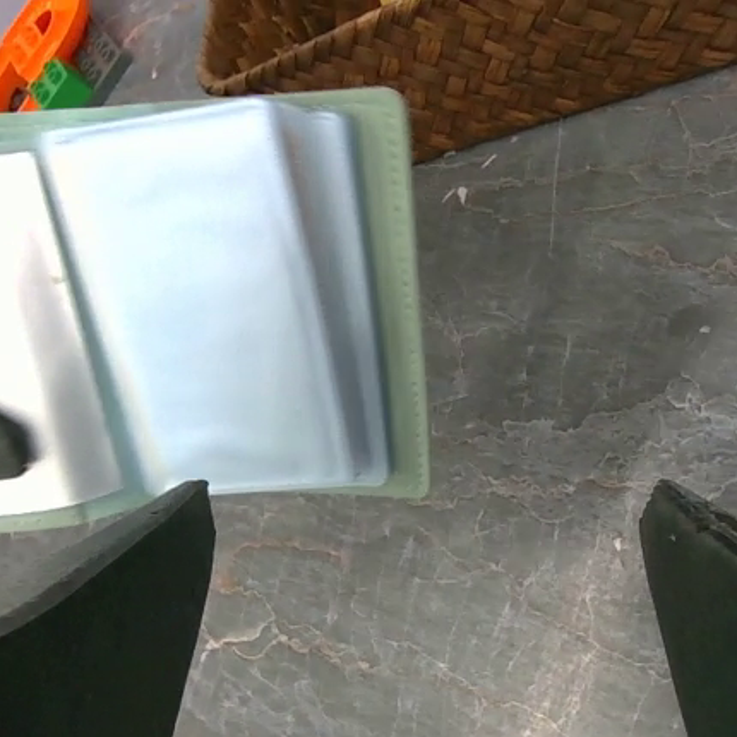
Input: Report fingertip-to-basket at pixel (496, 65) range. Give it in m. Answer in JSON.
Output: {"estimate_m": 0.185}
